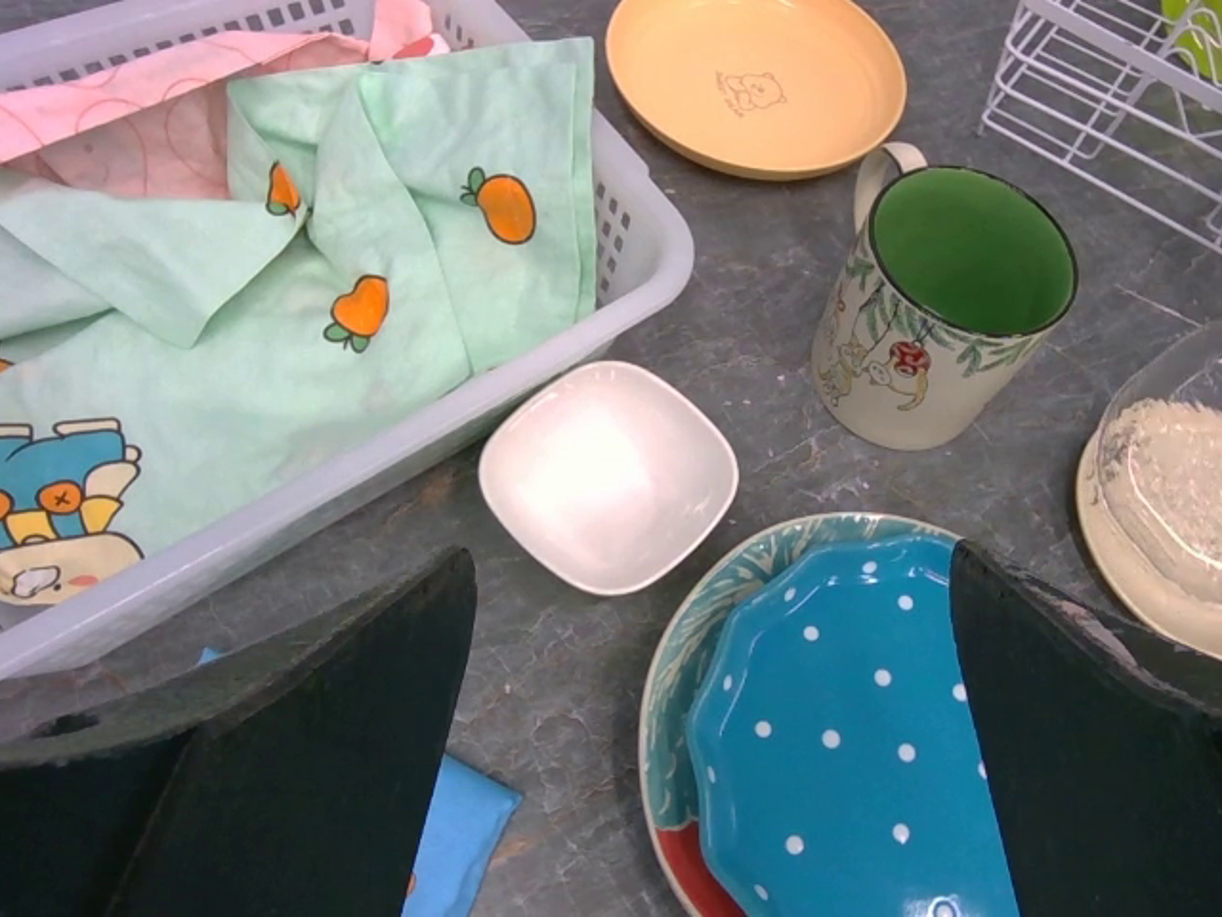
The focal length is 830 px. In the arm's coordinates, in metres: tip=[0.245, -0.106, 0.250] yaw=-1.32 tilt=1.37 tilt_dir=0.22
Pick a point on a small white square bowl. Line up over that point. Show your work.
Small white square bowl: at (608, 463)
Going straight down, the gripper lands at: (634, 758)
Gap right in the image ≈ -0.018 m
Gap up in the image ≈ 0.134 m
Image right, in the arm's axes = (cos(yaw), sin(yaw)) = (cos(-1.32), sin(-1.32)) = (0.248, -0.969)
Image up, in the arm's axes = (-sin(yaw), cos(yaw)) = (0.969, 0.248)
Move = gap right * image right + gap up * image up = -0.018 * (0.248, -0.969) + 0.134 * (0.969, 0.248) = (0.125, 0.051) m
Goal = tip + move = (0.245, -0.106) + (0.125, 0.051) = (0.370, -0.055) m
Length of the move = sqrt(0.125^2 + 0.051^2) = 0.135 m
Lined up already (within 0.02 m)? 0.135 >= 0.02, so no
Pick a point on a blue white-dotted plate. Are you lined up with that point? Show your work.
Blue white-dotted plate: at (850, 830)
Going straight down, the gripper lands at: (634, 758)
Gap right in the image ≈ 0.087 m
Gap up in the image ≈ -0.031 m
Image right, in the arm's axes = (cos(yaw), sin(yaw)) = (cos(-1.32), sin(-1.32)) = (0.248, -0.969)
Image up, in the arm's axes = (-sin(yaw), cos(yaw)) = (0.969, 0.248)
Move = gap right * image right + gap up * image up = 0.087 * (0.248, -0.969) + (-0.031) * (0.969, 0.248) = (-0.008, -0.092) m
Goal = tip + move = (0.245, -0.106) + (-0.008, -0.092) = (0.237, -0.198) m
Length of the move = sqrt((-0.008)^2 + (-0.092)^2) = 0.092 m
Lined up (within 0.02 m)? 0.092 >= 0.02, so no
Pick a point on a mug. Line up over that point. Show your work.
Mug: at (957, 285)
Going straight down, the gripper lands at: (634, 758)
Gap right in the image ≈ 0.161 m
Gap up in the image ≈ 0.235 m
Image right, in the arm's axes = (cos(yaw), sin(yaw)) = (cos(-1.32), sin(-1.32)) = (0.248, -0.969)
Image up, in the arm's axes = (-sin(yaw), cos(yaw)) = (0.969, 0.248)
Move = gap right * image right + gap up * image up = 0.161 * (0.248, -0.969) + 0.235 * (0.969, 0.248) = (0.268, -0.098) m
Goal = tip + move = (0.245, -0.106) + (0.268, -0.098) = (0.513, -0.204) m
Length of the move = sqrt(0.268^2 + (-0.098)^2) = 0.285 m
Lined up already (within 0.02 m)? 0.285 >= 0.02, so no
